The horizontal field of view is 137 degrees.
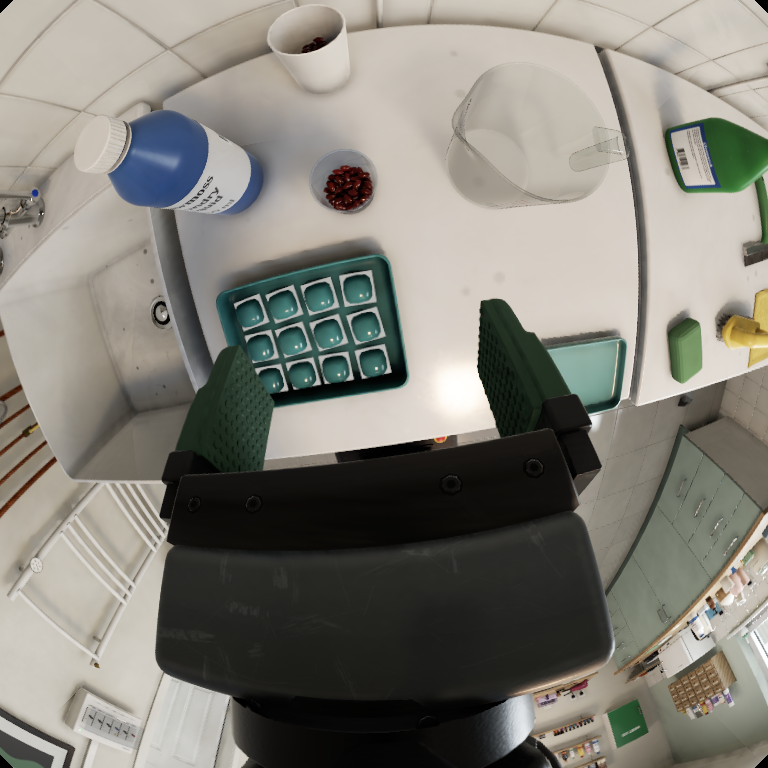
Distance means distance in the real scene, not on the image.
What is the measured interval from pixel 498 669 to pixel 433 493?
0.120 ft

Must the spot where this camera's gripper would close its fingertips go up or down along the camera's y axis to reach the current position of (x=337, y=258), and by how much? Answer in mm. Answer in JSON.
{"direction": "up", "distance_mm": 128}

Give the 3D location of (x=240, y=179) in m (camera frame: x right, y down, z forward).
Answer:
(-0.137, -0.195, 0.243)

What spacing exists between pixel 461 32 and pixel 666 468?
8.210 ft

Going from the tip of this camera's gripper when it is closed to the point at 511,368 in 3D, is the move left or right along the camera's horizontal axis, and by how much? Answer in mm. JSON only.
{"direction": "right", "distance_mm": 46}

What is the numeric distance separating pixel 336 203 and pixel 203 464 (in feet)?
0.967

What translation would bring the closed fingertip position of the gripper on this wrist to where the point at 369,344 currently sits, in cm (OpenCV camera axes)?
(-0.9, -3.5, 24.3)

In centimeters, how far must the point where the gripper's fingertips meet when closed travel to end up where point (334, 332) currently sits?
22.9

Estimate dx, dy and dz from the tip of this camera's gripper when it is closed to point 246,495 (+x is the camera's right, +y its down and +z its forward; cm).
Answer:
(-2.3, 3.7, -6.4)

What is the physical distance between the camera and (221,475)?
0.233ft

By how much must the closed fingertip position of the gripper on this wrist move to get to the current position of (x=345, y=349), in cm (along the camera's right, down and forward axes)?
(-3.7, -2.9, 24.6)

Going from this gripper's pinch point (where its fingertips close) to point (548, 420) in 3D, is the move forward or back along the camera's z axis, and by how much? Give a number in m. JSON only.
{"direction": "back", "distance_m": 0.056}

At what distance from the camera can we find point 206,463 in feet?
0.291

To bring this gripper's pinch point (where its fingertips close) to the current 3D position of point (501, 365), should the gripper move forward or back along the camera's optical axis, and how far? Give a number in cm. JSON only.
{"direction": "back", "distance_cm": 3.1}

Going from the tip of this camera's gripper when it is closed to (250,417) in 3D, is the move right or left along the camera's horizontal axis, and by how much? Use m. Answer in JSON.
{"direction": "left", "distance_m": 0.045}

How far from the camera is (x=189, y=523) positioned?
62mm

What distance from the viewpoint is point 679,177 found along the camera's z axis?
25.1 cm

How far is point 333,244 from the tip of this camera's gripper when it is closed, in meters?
0.250

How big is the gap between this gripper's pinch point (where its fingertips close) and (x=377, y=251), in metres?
0.243

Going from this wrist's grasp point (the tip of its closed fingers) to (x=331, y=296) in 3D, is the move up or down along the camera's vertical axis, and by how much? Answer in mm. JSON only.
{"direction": "up", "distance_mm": 84}
